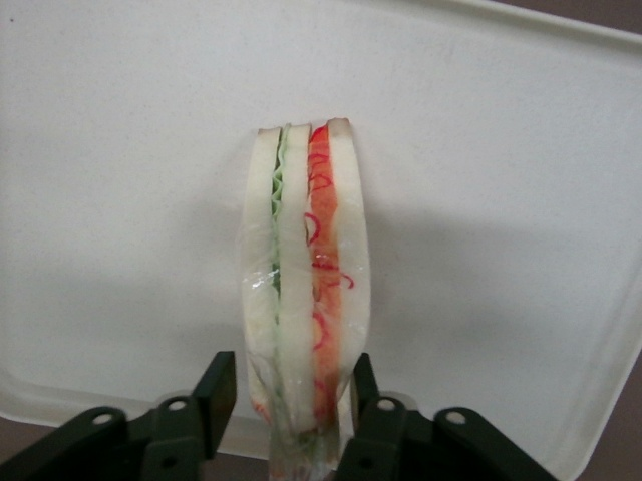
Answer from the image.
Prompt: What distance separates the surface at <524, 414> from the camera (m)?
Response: 0.242 metres

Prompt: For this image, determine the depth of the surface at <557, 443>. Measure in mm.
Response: 247 millimetres

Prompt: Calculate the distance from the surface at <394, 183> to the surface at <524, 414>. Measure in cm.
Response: 16.8 centimetres

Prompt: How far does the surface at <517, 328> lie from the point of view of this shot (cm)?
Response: 22.6 centimetres

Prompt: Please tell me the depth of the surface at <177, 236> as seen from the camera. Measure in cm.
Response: 21.1 centimetres

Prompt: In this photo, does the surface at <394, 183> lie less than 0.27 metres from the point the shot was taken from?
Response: Yes

